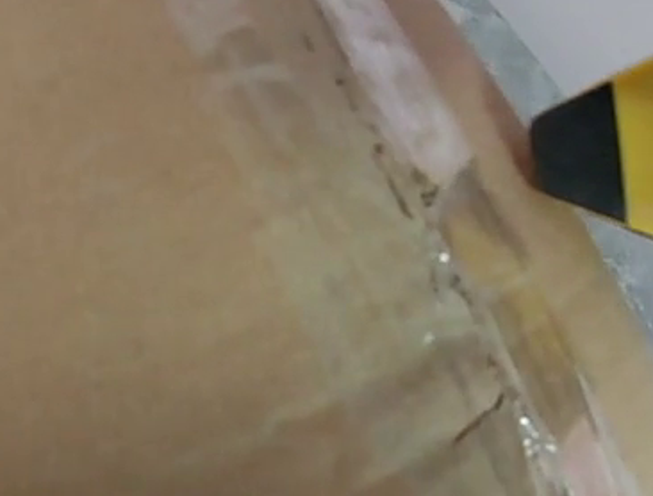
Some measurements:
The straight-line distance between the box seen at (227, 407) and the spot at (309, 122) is 5 centimeters.
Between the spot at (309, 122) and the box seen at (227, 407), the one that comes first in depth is the box seen at (227, 407).
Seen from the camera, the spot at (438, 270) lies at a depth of 12 centimeters.
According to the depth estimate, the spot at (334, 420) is 10 centimeters from the camera.
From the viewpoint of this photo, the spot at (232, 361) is 10 centimeters away.
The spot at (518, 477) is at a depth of 11 centimeters.
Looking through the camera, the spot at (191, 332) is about 10 centimeters away.
